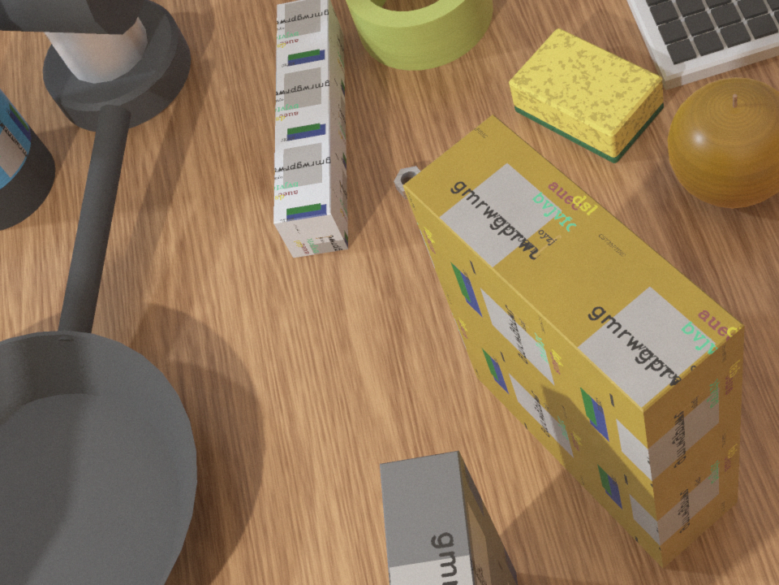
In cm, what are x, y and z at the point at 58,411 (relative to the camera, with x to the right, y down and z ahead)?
(-22.5, 8.1, 82.7)

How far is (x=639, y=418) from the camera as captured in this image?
516 mm

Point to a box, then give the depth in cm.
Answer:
[310,129], 84.4 cm

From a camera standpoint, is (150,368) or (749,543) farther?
(150,368)

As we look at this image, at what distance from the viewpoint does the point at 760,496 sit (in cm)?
69.4

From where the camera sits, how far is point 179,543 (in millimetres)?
713

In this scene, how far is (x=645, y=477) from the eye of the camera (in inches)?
22.66

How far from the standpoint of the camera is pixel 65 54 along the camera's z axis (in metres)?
0.908

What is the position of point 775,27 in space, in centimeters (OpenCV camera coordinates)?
(26.3, -18.1, 83.2)

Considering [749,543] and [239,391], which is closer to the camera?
[749,543]

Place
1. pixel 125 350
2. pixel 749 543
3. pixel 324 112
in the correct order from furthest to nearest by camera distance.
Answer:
pixel 324 112 → pixel 125 350 → pixel 749 543

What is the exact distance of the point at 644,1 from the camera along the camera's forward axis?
87.3cm

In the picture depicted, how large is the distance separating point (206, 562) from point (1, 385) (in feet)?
0.649

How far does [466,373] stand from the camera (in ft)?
2.543

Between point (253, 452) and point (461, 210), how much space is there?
0.280 meters

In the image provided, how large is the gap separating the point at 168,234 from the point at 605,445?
1.340 feet

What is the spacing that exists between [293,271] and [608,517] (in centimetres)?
27.8

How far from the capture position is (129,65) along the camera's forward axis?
0.925 metres
